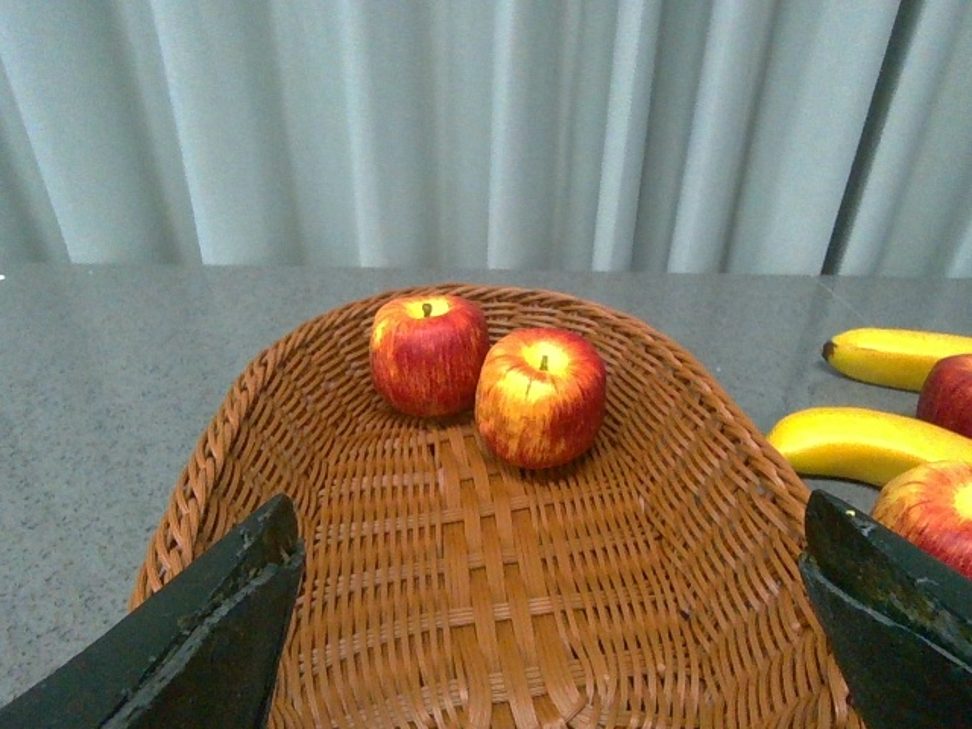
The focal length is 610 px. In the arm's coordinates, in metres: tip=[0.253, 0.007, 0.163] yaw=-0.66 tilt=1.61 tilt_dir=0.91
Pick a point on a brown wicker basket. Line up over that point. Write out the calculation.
Brown wicker basket: at (618, 588)
Spot straight below the gripper: below the image
Gap right in the image: about 0.052 m
Gap up in the image: about 0.107 m
Image right, in the arm's axes = (cos(yaw), sin(yaw)) = (cos(-0.66), sin(-0.66)) = (0.790, -0.613)
Image up, in the arm's axes = (-sin(yaw), cos(yaw)) = (0.613, 0.790)
Move = gap right * image right + gap up * image up = 0.052 * (0.790, -0.613) + 0.107 * (0.613, 0.790) = (0.107, 0.053) m
Target = tip + move = (0.253, 0.007) + (0.107, 0.053) = (0.360, 0.060) m
Length of the move = sqrt(0.107^2 + 0.053^2) = 0.119 m
Already lined up (within 0.02 m)? 0.119 >= 0.02, so no
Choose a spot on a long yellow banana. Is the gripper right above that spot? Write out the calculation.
Long yellow banana: at (892, 357)
Spot straight below the gripper: below the image
Gap right in the image: about 0.277 m
Gap up in the image: about 0.296 m
Image right, in the arm's axes = (cos(yaw), sin(yaw)) = (cos(-0.66), sin(-0.66)) = (0.790, -0.613)
Image up, in the arm's axes = (-sin(yaw), cos(yaw)) = (0.613, 0.790)
Move = gap right * image right + gap up * image up = 0.277 * (0.790, -0.613) + 0.296 * (0.613, 0.790) = (0.400, 0.064) m
Target = tip + move = (0.253, 0.007) + (0.400, 0.064) = (0.653, 0.071) m
Length of the move = sqrt(0.400^2 + 0.064^2) = 0.405 m
Lined up (within 0.02 m)? 0.405 >= 0.02, so no
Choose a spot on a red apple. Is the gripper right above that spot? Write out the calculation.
Red apple: at (541, 391)
Spot straight below the gripper: below the image
Gap right in the image: about 0.019 m
Gap up in the image: about 0.171 m
Image right, in the arm's axes = (cos(yaw), sin(yaw)) = (cos(-0.66), sin(-0.66)) = (0.790, -0.613)
Image up, in the arm's axes = (-sin(yaw), cos(yaw)) = (0.613, 0.790)
Move = gap right * image right + gap up * image up = 0.019 * (0.790, -0.613) + 0.171 * (0.613, 0.790) = (0.120, 0.123) m
Target = tip + move = (0.253, 0.007) + (0.120, 0.123) = (0.373, 0.130) m
Length of the move = sqrt(0.120^2 + 0.123^2) = 0.172 m
Lined up (within 0.02 m)? 0.172 >= 0.02, so no
